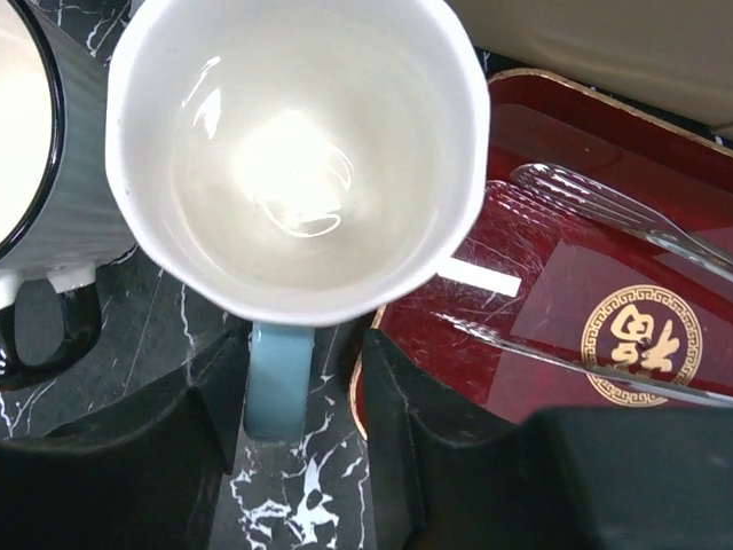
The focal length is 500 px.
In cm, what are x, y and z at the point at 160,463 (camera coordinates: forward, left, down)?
(6.6, 2.9, 2.6)

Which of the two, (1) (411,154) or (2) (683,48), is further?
(2) (683,48)

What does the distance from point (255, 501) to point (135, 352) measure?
0.09 meters

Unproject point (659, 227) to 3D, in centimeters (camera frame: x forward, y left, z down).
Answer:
(22.4, -12.6, -2.0)

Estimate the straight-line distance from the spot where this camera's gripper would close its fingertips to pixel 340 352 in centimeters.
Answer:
7.4

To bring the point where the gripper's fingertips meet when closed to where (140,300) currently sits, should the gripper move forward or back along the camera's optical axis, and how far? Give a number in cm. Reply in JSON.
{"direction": "forward", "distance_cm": 6.2}

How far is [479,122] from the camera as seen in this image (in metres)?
0.10

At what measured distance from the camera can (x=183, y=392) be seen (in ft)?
0.29

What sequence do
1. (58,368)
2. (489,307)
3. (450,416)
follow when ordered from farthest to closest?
(489,307), (58,368), (450,416)

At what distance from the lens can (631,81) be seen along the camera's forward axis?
18.7 cm

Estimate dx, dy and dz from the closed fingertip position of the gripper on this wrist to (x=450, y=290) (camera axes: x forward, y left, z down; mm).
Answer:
(71, -56, -12)

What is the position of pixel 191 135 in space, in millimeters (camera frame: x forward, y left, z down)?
(110, 40, -32)

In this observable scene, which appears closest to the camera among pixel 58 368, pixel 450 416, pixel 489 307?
pixel 450 416

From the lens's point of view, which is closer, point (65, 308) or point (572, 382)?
point (65, 308)

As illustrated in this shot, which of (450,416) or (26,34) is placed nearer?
(450,416)

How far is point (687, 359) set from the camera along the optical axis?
0.23m

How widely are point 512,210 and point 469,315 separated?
0.05 metres

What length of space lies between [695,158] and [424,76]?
16.5cm

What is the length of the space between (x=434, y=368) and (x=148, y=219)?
0.493 ft

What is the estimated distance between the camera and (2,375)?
4.91 inches

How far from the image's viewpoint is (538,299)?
0.22 metres

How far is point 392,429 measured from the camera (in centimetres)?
7.4

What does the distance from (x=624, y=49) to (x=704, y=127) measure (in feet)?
0.25

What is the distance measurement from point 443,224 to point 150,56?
7.1 centimetres

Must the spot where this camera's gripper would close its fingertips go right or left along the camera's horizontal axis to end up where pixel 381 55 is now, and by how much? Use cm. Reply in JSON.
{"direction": "right", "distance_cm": 2.3}

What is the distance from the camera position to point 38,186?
114mm

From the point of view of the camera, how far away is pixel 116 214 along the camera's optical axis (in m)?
0.16
